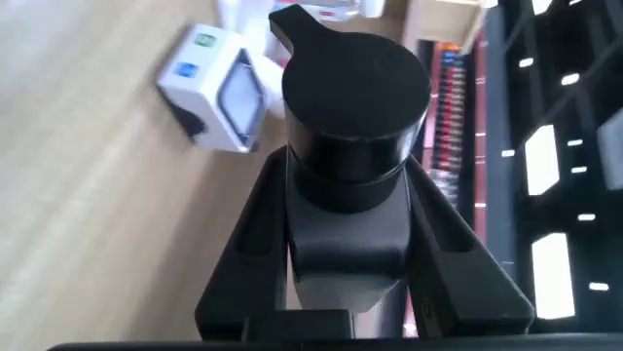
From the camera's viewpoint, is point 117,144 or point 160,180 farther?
point 160,180

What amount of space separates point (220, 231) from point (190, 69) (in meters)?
0.32

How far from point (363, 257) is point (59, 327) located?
0.959 feet

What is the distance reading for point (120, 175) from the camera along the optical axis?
0.935 ft

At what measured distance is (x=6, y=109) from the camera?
0.605ft

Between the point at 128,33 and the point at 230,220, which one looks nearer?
the point at 128,33

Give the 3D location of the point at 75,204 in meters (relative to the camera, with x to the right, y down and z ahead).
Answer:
(-0.183, 0.024, 0.244)

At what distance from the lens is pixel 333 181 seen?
0.236 ft

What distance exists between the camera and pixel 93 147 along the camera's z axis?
0.822 ft

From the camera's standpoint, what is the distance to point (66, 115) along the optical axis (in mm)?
222

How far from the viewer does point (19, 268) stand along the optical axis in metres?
0.21

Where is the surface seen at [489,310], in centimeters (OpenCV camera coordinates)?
(3.7, 2.8, 6.4)

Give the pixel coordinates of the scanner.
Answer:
[219, 98]

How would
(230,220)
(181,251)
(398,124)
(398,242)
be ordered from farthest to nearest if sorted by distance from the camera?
1. (230,220)
2. (181,251)
3. (398,242)
4. (398,124)

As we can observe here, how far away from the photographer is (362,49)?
0.07 m

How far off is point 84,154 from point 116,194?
0.175 ft

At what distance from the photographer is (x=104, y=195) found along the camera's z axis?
0.888 ft

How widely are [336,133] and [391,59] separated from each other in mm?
24
